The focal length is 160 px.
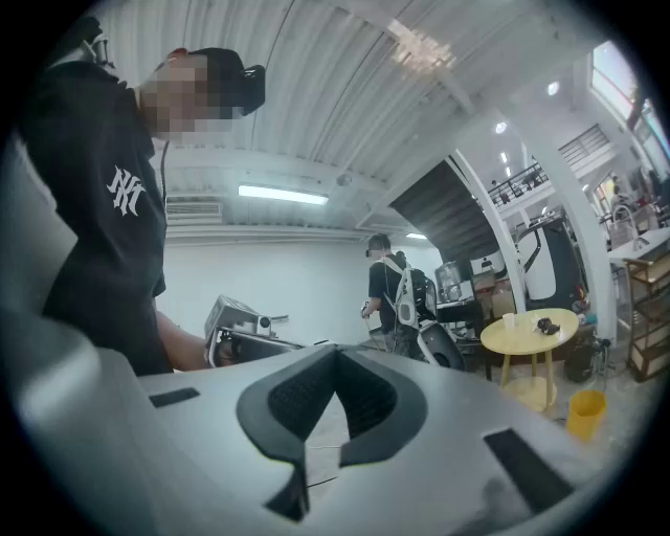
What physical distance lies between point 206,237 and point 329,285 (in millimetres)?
2516

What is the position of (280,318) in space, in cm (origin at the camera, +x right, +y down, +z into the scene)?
(-96.7, 92.5, 263.1)

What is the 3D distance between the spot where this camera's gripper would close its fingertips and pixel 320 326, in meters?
3.013

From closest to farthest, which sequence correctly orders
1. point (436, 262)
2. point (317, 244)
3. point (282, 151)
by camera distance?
point (282, 151), point (317, 244), point (436, 262)

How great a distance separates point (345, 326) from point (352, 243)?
1.975 m

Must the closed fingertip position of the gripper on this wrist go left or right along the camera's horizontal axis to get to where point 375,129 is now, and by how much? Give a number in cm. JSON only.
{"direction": "right", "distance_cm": 47.4}

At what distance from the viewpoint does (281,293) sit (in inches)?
109.81

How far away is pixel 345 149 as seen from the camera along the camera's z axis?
5.672 ft

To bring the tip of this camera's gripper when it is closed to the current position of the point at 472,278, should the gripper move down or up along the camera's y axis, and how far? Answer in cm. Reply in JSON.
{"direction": "down", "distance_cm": 13.7}

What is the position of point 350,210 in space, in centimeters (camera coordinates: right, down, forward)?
(30.4, -112.0, 311.0)

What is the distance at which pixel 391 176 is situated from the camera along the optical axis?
2.302 meters

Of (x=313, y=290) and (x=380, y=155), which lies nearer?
(x=380, y=155)

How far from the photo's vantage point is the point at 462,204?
2.278 m

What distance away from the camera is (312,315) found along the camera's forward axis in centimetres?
290.5

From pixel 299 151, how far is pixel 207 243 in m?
2.250

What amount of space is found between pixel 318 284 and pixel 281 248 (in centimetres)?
104.2

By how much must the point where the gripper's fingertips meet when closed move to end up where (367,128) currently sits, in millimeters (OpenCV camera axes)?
(382, -1633, 1355)

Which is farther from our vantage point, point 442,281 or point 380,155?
point 442,281

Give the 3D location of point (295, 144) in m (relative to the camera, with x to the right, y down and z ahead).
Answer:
(-0.454, -1.398, 1.543)

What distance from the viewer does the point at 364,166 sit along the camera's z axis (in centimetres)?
206.5

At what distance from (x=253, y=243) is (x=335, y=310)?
2.079 m

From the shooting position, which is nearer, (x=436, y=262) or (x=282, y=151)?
(x=282, y=151)

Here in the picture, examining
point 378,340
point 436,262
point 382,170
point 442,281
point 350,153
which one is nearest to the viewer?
point 350,153

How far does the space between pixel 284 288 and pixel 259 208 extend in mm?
1486

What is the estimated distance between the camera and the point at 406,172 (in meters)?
2.032

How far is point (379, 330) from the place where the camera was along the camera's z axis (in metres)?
3.417

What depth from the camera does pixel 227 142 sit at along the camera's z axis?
1254 millimetres
